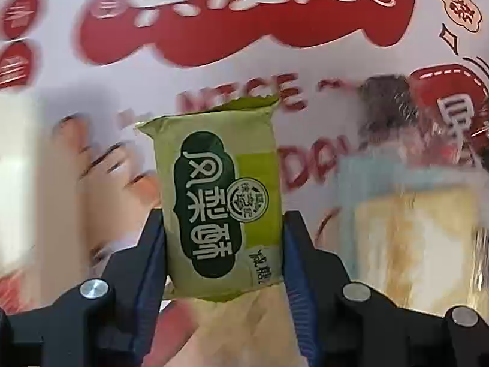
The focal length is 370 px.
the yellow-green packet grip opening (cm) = 3.6
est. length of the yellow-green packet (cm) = 5.8
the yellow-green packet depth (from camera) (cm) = 10.9
